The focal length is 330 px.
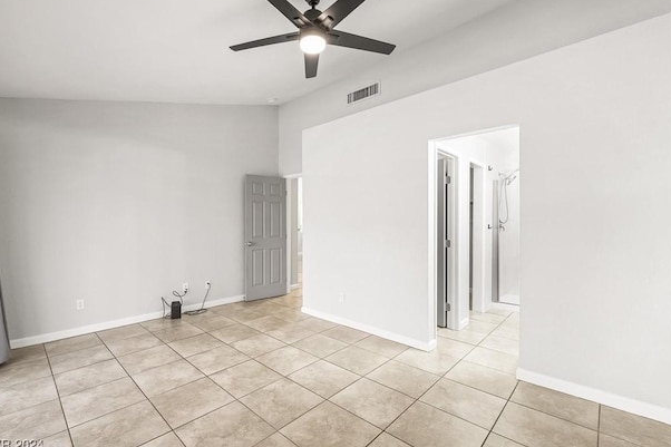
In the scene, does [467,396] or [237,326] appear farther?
[237,326]

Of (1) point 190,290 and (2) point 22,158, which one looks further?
(1) point 190,290

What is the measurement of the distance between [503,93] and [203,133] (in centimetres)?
413

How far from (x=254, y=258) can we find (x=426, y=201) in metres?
3.19

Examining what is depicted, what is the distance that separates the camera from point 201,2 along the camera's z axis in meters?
2.50

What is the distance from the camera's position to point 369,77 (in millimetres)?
4126

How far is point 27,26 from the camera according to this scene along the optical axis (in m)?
2.50

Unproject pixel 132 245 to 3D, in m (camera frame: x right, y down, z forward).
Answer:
(-2.75, 0.30, 4.48)

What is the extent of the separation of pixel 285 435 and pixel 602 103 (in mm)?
3267

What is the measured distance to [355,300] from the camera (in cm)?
421

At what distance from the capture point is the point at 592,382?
2.51 m

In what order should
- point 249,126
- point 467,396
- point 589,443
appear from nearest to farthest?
point 589,443
point 467,396
point 249,126

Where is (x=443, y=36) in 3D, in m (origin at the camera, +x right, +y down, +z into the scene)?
(1.13, -1.97, 3.44)

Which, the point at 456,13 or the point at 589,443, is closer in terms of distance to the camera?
the point at 589,443

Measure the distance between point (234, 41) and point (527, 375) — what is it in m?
4.01

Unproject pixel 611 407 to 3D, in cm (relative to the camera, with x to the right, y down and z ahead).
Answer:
(203, 135, 242)

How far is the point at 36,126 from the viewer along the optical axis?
149 inches

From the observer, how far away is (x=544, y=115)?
2.70 metres

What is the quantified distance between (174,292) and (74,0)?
366 cm

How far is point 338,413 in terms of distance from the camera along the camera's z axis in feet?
7.93

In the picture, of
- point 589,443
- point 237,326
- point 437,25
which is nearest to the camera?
point 589,443

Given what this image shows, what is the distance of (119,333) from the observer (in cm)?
412

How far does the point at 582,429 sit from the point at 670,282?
1160 millimetres
